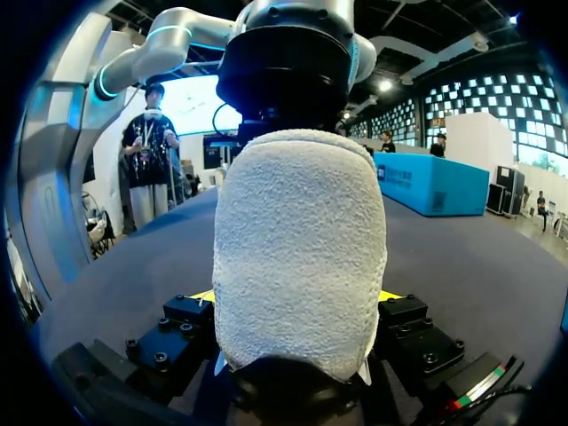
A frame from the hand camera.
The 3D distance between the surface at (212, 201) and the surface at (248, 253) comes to 49.8 cm.
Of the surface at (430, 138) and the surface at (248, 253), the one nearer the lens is the surface at (248, 253).
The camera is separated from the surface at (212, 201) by 49.8 cm.
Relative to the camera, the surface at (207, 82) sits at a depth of 138.2 cm.
